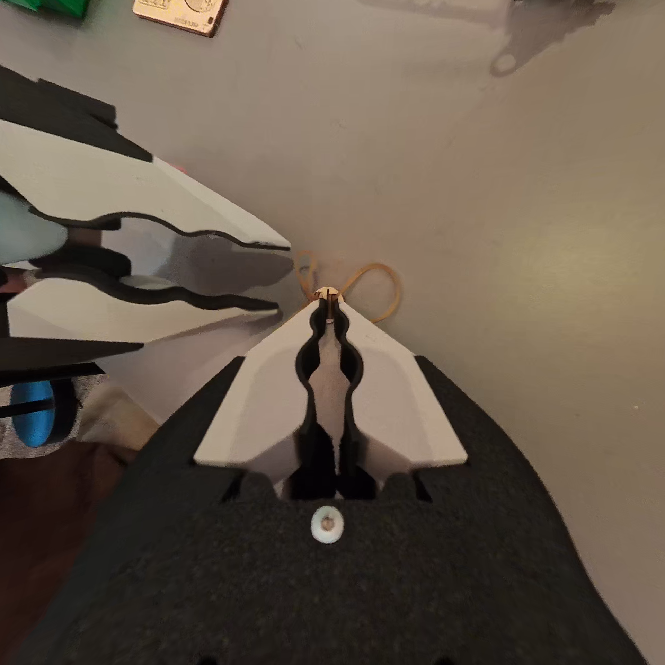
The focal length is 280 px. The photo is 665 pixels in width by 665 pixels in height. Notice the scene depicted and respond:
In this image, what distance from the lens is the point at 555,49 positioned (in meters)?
0.124

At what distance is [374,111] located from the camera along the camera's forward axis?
15.3cm

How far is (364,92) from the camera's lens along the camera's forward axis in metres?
0.155

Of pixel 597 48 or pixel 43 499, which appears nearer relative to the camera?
pixel 597 48

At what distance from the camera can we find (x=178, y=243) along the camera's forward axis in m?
0.203

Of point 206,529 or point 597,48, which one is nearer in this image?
point 206,529

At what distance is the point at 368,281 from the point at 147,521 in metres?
0.131

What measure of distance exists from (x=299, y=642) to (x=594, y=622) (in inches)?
1.74

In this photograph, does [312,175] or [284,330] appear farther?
[312,175]

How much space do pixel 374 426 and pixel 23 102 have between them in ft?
0.450

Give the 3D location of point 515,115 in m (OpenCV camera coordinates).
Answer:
(0.085, -0.101, 0.129)

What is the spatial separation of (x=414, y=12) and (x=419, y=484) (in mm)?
218

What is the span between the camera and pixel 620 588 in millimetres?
115

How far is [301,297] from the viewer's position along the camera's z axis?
0.168 metres

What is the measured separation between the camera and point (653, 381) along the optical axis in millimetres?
112

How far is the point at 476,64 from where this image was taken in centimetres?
13.5

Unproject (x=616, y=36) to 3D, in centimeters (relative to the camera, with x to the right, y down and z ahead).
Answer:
(11.8, -12.3, 11.6)
